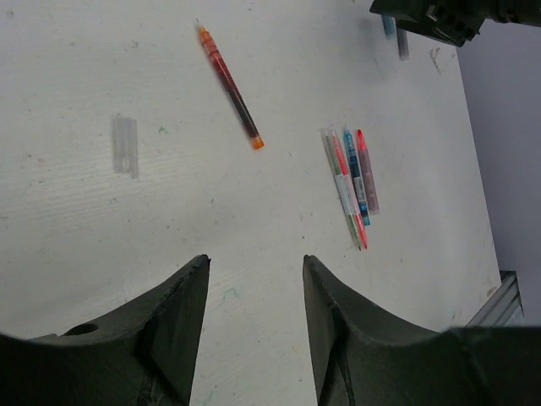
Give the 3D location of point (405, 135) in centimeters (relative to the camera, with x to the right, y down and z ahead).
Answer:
(18.6, -10.1, 47.2)

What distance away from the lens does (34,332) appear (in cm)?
20.2

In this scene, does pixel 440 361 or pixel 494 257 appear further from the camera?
pixel 494 257

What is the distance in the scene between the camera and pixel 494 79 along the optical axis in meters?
0.600

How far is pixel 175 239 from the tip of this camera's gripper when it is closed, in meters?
0.132

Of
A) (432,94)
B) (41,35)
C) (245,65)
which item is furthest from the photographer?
(432,94)

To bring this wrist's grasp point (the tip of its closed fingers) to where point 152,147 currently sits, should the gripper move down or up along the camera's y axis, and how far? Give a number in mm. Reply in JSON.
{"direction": "up", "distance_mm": 69}

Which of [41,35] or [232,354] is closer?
[41,35]

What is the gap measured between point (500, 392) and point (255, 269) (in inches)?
10.95

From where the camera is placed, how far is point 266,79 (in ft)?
1.073

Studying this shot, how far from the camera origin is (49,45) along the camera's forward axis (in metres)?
0.218

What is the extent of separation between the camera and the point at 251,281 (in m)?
0.299

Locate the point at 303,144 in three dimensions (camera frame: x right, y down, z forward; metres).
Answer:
(0.029, -0.065, 0.350)

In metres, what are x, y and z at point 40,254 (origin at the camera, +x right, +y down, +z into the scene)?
(-0.150, 0.031, 0.207)

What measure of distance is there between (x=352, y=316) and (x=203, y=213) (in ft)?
0.693

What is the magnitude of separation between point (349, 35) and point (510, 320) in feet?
2.015

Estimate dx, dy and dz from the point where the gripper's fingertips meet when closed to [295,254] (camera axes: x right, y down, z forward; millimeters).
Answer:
(28, 24, 184)

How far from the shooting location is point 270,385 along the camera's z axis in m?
0.303

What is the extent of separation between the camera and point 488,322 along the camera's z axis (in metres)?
0.581

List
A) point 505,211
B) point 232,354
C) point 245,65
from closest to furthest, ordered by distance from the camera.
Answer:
point 232,354 → point 245,65 → point 505,211

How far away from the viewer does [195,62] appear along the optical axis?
282 mm

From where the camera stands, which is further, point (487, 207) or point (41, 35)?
point (487, 207)

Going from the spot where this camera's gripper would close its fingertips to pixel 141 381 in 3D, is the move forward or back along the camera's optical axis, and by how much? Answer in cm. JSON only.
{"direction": "back", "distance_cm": 8.0}

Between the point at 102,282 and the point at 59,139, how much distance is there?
0.333ft

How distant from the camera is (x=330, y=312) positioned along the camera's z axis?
8.5 centimetres

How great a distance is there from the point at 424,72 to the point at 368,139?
20.2cm

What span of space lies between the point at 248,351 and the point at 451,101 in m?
0.534
